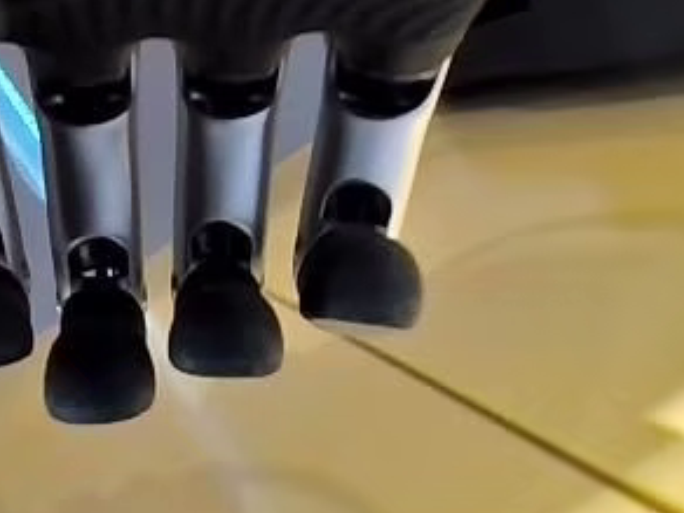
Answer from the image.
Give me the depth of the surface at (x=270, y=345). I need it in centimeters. It's about 11.4cm away.
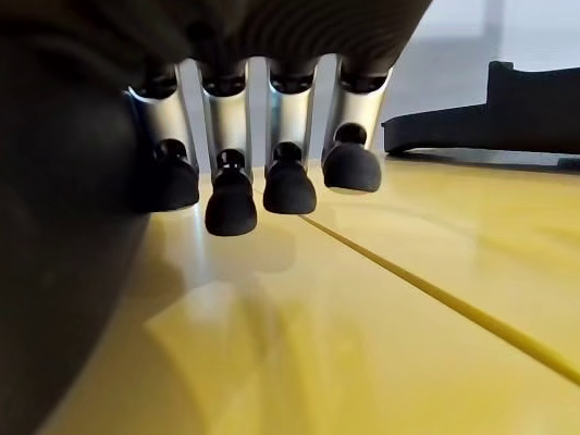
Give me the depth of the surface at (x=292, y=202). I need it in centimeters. It's about 10.3cm away.
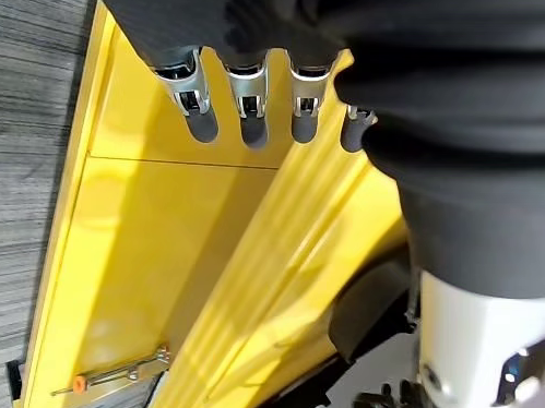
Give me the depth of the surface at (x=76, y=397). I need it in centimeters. It's about 81.0cm away.
